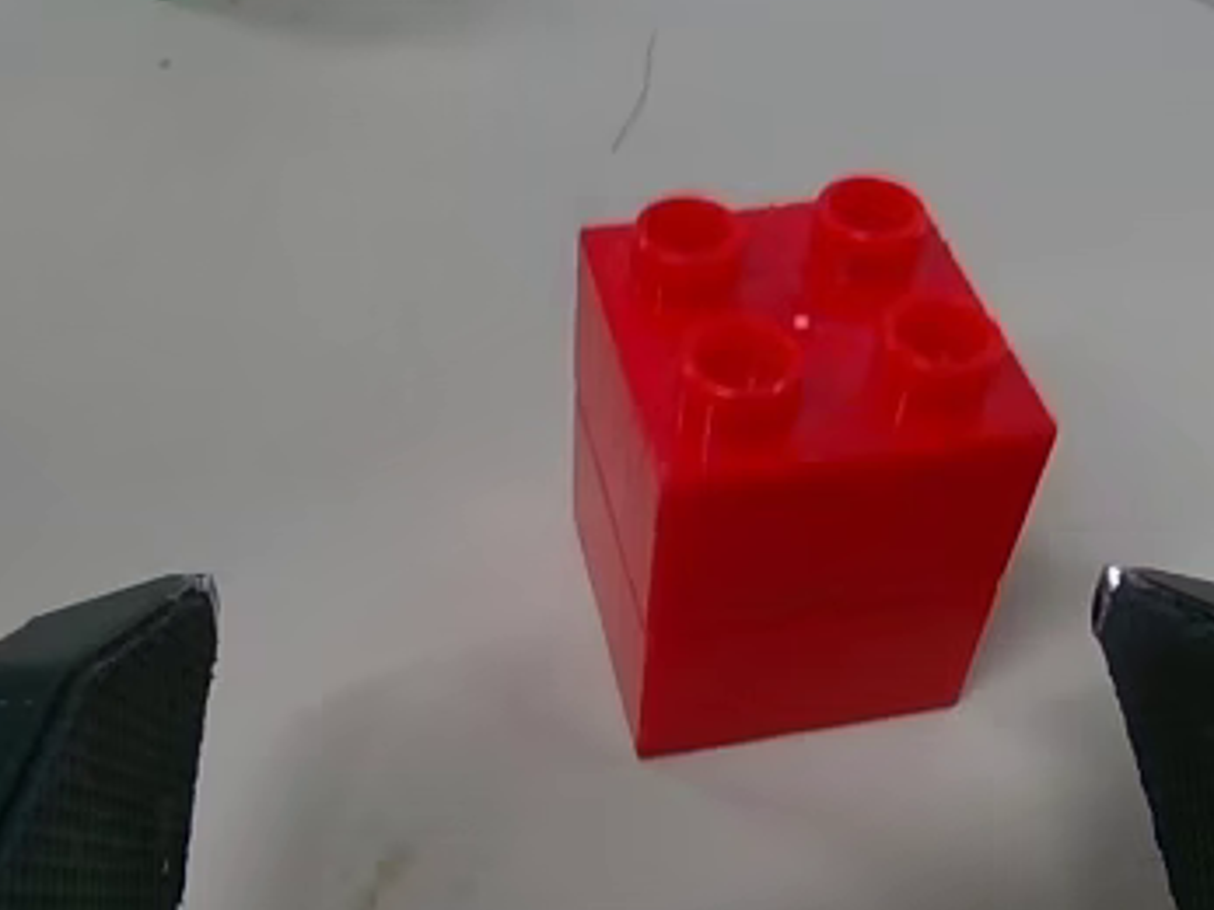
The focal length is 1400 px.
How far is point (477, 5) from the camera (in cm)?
21.1
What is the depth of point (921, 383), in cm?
9.6
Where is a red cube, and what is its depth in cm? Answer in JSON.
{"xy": [813, 432], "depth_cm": 9.8}
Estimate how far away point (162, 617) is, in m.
0.090
